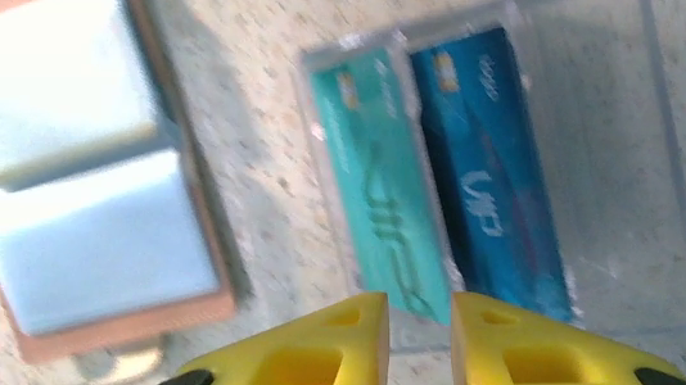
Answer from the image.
<question>To shift a zoomed-in viewing window from the teal card at (384,190) over to the blue card at (493,164), would the window move right or left?</question>
<answer>Right</answer>
<question>If this image were mirrored left-to-right, would the blue card at (493,164) then be to the right or left of the teal card at (384,190)?</question>
<answer>Left</answer>
